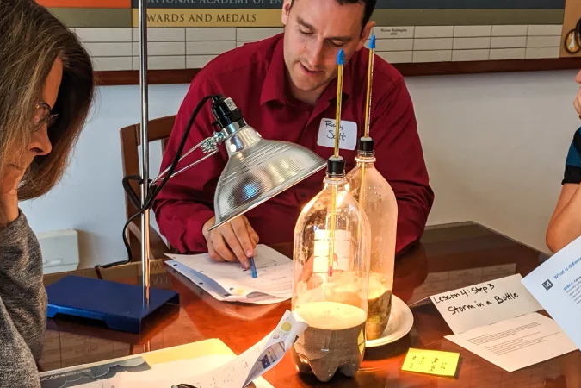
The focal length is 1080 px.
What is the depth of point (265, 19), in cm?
228.3
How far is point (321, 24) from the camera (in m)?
1.802
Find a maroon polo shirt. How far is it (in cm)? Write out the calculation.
Location: (292, 126)
Endpoints: (163, 159), (417, 128)
Size in pixels = √((417 - 163)² + (159 - 128)²) = 256 px
True size ≈ 45.9 cm
Distance from the camera = focal length · true size / size in pixels = 1080 · 45.9 / 256 = 193.6 cm
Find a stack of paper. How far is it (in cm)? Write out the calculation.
Location: (239, 277)
Endpoints: (165, 262), (293, 282)
Size in pixels = √((293 - 165)² + (282 - 262)²) = 130 px
True size ≈ 18.5 cm
Distance from the camera = focal length · true size / size in pixels = 1080 · 18.5 / 130 = 153.7 cm
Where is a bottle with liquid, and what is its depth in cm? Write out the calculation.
Location: (331, 278)
Endpoints: (329, 378), (334, 156)
Size in pixels = √((334 - 329)² + (378 - 156)²) = 222 px
True size ≈ 26.0 cm
Distance from the camera = focal length · true size / size in pixels = 1080 · 26.0 / 222 = 126.5 cm
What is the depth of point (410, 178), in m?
1.948
